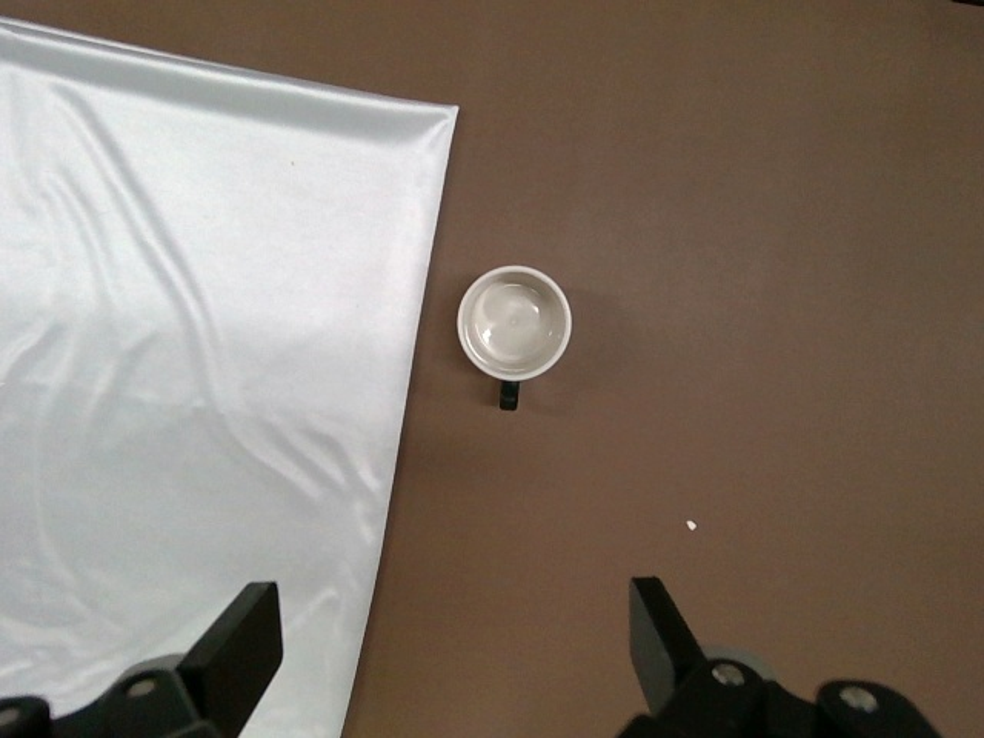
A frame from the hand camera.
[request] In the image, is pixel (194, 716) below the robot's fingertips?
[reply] yes
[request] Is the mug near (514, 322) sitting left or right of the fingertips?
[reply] right
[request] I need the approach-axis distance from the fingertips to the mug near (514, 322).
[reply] 0.422m
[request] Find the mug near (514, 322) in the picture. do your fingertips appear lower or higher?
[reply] lower
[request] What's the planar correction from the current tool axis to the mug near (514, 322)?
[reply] right by 0.033m, up by 0.059m
